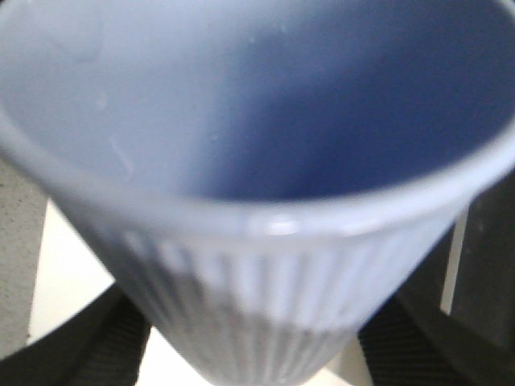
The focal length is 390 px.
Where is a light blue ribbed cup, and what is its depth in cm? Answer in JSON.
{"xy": [261, 160], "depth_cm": 12.9}
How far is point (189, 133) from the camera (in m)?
0.115
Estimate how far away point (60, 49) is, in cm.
7.9
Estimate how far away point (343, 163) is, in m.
0.117
